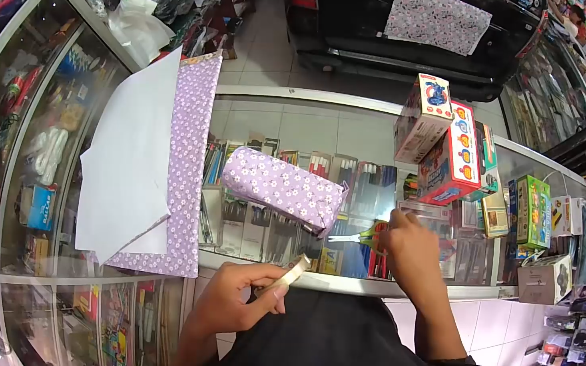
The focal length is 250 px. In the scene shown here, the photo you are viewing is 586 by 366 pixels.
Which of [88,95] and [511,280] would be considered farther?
[88,95]

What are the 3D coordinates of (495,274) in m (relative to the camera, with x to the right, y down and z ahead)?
(0.420, 0.179, 0.352)

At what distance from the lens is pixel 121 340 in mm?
718

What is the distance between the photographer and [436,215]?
1.905 ft

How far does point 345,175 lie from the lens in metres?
0.65

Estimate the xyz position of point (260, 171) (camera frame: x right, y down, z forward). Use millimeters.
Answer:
(-48, -17, 363)

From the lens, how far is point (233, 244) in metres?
0.59

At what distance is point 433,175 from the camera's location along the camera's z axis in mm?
345

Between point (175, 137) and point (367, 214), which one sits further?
point (367, 214)

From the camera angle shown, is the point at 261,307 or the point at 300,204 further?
the point at 300,204

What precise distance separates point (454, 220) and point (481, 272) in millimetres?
181

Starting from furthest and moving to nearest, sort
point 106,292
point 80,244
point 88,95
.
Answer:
point 106,292
point 88,95
point 80,244

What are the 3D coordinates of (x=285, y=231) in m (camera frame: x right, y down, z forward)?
(-0.019, 0.122, 0.612)

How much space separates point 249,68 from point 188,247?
1.75 metres

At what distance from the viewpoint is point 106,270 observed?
0.76 m

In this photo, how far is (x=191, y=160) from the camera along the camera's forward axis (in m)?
0.45

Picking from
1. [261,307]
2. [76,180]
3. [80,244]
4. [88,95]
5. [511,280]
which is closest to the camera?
[261,307]

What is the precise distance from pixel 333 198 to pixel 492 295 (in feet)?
1.30

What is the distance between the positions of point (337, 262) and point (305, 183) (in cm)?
30.5

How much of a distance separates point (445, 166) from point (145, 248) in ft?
1.78

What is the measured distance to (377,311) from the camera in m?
0.37

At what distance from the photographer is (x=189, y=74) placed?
52.3 cm

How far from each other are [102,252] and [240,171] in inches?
15.17
